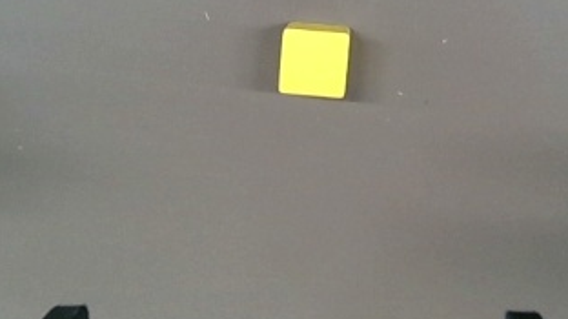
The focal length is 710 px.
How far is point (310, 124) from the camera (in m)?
0.582
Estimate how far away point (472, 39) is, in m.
0.569
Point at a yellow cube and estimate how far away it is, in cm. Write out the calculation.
Position in the image: (315, 50)
Edges: (311, 95), (317, 24)
Span in the image = √((317 − 311)² + (95 − 24)²) = 71 px
True span ≈ 5.3 cm
Depth = focal length × true span / span in the image = 710 × 5.3 / 71 = 53.0 cm
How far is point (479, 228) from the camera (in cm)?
59.8
